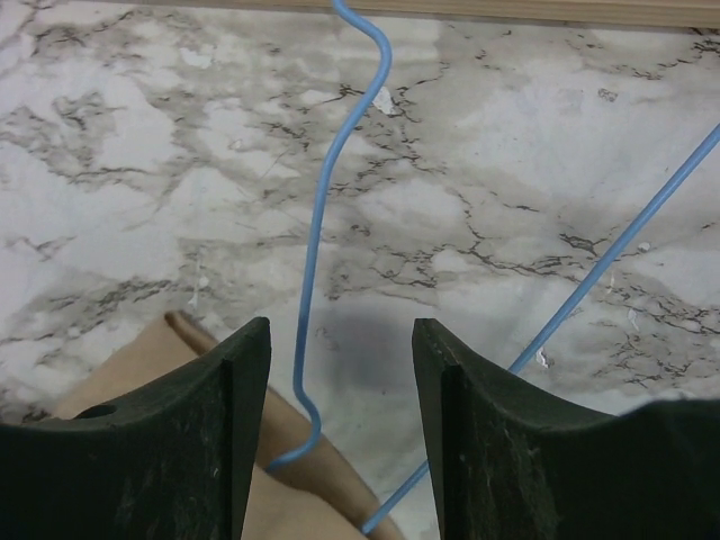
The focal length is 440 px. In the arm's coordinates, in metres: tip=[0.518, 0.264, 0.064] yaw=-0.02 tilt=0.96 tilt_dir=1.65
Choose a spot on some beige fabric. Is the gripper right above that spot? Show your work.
Beige fabric: pixel (321, 497)
Where the gripper would land: (357, 321)
Gap right in the picture ~ -0.017 m
Gap up in the picture ~ -0.074 m
Picture right, in the arm's axes = (cos(yaw), sin(yaw)) = (cos(-0.02), sin(-0.02)) = (1.000, -0.020)
Picture up, in the arm's axes = (-sin(yaw), cos(yaw)) = (0.020, 1.000)
Move = gap right * picture right + gap up * picture up = -0.017 * (1.000, -0.020) + (-0.074) * (0.020, 1.000) = (-0.018, -0.074) m
Target = tip + move = (0.518, 0.264) + (-0.018, -0.074) = (0.500, 0.190) m
Length of the move = sqrt((-0.018)**2 + (-0.074)**2) = 0.076 m
Lined up (within 0.02 m)? 0.076 >= 0.02, so no
